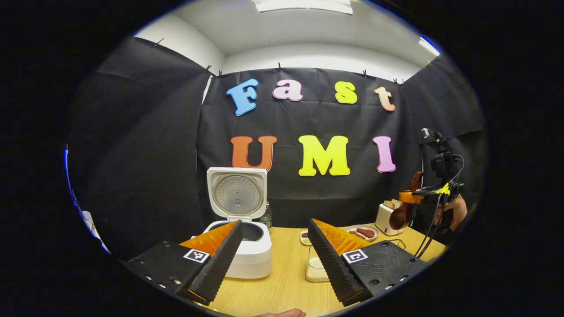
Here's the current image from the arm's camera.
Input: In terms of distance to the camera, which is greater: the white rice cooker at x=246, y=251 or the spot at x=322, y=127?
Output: The spot at x=322, y=127
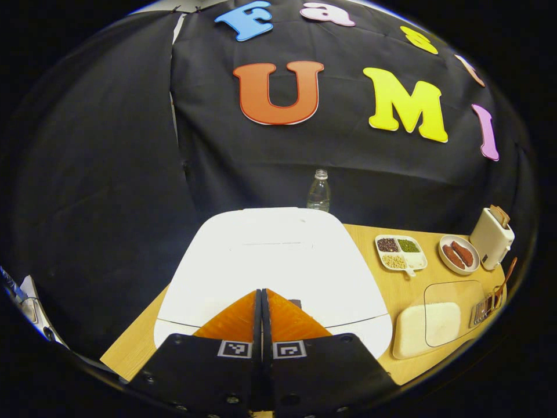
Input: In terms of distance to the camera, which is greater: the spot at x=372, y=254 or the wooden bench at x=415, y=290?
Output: The spot at x=372, y=254
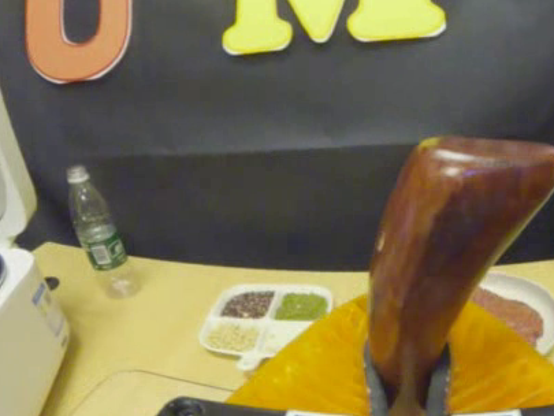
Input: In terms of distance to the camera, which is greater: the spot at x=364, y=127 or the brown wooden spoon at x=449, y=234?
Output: The spot at x=364, y=127
